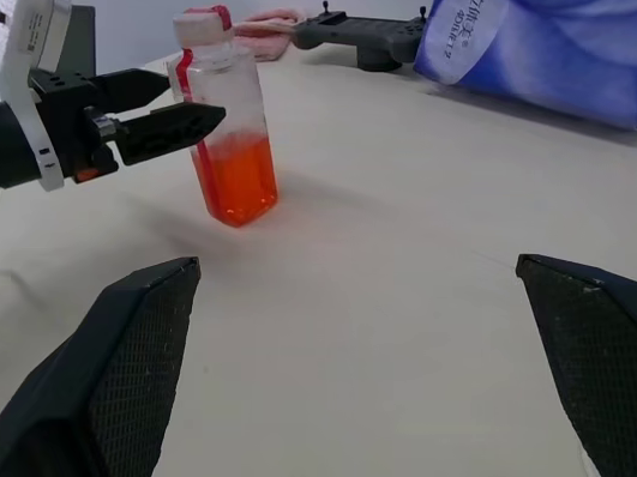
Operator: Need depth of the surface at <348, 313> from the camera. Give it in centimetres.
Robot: About 29.5 cm from the camera.
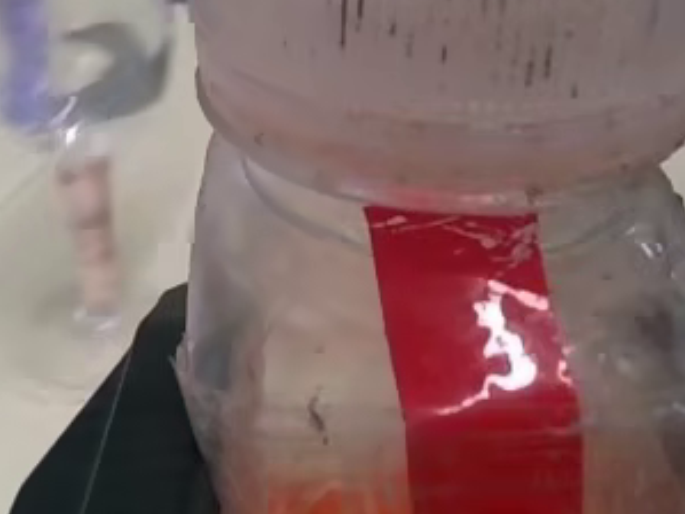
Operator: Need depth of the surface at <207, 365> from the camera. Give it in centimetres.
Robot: About 6.7 cm from the camera.
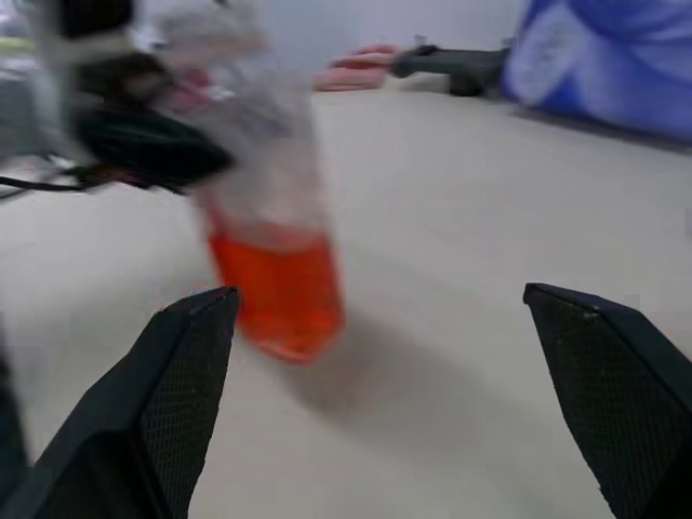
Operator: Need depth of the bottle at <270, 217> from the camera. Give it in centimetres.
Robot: About 19.4 cm from the camera.
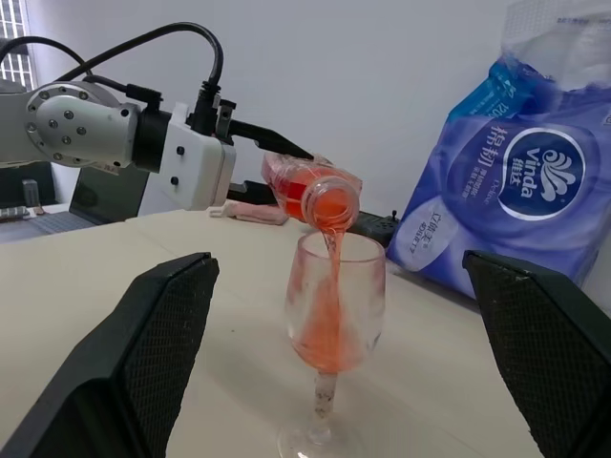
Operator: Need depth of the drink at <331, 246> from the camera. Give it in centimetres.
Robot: About 24.1 cm from the camera.
